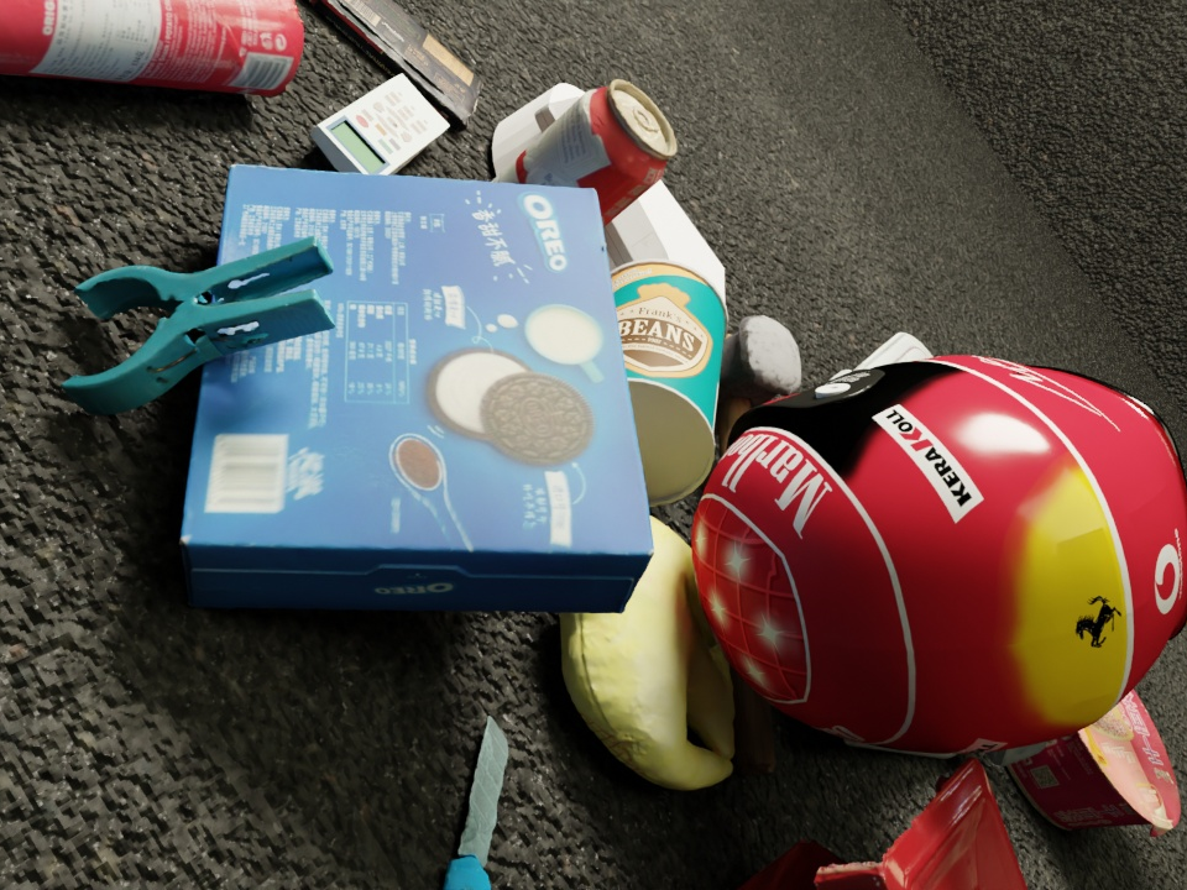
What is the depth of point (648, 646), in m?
0.61
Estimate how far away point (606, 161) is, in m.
0.82
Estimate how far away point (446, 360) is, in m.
0.52
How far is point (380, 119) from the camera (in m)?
0.74
